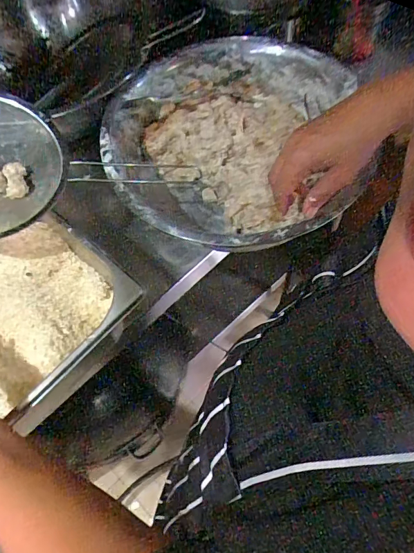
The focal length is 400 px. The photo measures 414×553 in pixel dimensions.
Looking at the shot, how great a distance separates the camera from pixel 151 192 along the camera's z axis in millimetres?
588

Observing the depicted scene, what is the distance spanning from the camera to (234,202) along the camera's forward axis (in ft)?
1.816

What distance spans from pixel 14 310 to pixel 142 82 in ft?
1.165

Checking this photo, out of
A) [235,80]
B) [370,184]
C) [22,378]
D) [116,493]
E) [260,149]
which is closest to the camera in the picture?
[370,184]

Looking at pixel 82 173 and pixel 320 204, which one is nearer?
pixel 320 204

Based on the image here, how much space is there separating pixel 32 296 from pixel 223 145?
1.082 ft

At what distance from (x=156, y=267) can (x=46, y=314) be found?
15.6 cm

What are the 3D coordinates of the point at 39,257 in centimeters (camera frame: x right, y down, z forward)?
(-21.4, -2.4, 50.9)

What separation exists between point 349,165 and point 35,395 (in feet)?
1.233

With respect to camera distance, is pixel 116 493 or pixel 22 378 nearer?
pixel 22 378

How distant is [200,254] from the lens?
0.554 meters

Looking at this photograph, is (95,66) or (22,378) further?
(95,66)

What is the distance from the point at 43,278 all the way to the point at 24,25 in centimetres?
45.7

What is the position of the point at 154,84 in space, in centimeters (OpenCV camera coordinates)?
(-7.6, -27.6, 57.3)

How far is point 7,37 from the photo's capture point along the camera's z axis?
2.141 ft

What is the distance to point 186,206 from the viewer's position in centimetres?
59.2

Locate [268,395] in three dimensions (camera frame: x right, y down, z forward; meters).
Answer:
(0.045, 0.087, 0.290)

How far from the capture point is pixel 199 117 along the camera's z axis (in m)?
0.583

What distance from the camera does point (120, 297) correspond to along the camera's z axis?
434mm

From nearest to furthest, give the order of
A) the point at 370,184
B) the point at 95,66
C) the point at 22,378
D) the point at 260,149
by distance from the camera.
the point at 370,184 → the point at 22,378 → the point at 260,149 → the point at 95,66

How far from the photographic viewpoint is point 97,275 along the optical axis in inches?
19.51

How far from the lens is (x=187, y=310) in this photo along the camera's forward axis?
60.3cm

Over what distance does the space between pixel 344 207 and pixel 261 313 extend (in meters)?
0.854
